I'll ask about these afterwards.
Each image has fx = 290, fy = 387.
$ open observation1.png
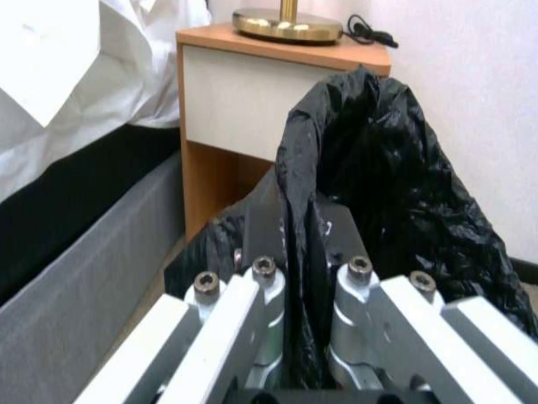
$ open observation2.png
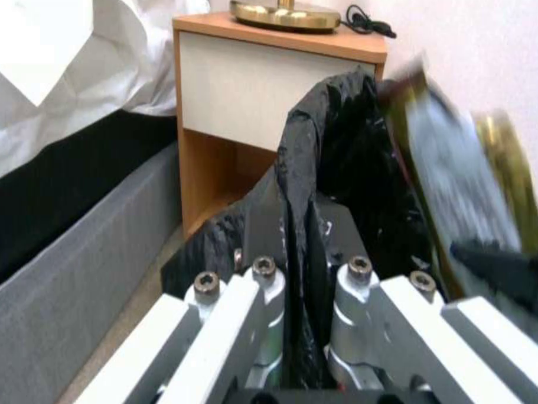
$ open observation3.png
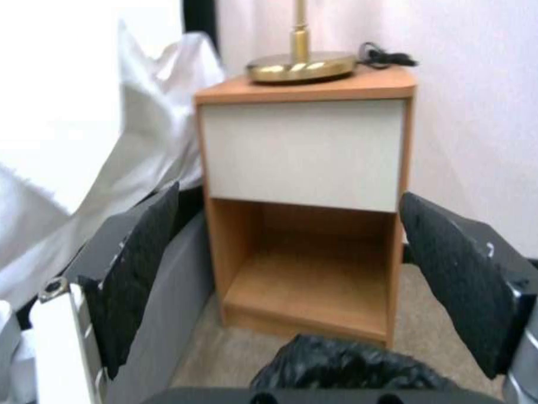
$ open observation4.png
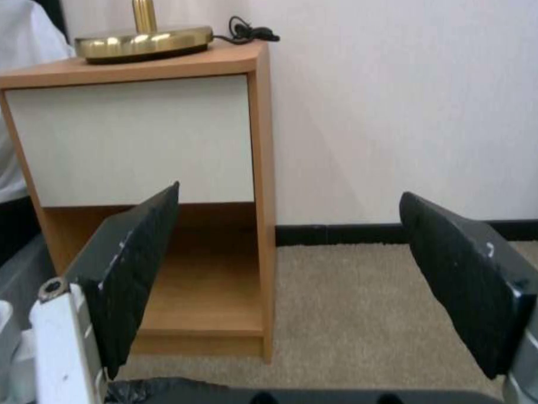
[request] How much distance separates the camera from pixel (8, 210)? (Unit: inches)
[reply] 20.7 inches
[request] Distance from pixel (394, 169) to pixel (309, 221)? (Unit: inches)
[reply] 9.7 inches
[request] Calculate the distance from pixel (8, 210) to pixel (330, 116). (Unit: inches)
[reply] 26.2 inches
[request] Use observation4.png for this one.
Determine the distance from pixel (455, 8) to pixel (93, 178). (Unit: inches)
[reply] 28.4 inches
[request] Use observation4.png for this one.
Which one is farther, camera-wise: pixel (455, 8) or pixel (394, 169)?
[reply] Pixel (394, 169)
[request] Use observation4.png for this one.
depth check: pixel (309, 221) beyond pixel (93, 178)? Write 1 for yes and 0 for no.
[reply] 1
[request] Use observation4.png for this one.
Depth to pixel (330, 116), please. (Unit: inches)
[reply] 26.6 inches
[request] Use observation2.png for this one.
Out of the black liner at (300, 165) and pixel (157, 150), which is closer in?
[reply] The black liner at (300, 165)
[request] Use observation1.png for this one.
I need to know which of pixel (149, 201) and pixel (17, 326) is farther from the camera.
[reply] Pixel (149, 201)
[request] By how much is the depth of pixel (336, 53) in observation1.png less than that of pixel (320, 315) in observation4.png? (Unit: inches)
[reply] 7.5 inches
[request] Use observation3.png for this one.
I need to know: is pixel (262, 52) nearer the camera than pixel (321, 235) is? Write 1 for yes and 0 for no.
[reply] 1
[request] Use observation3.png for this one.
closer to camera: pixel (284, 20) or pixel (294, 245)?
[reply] Pixel (284, 20)
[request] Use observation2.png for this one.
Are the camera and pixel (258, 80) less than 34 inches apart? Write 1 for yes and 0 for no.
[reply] 1
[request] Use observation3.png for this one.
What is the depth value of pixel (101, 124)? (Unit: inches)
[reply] 11.8 inches
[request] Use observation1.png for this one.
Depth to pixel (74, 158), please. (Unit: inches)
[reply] 17.7 inches
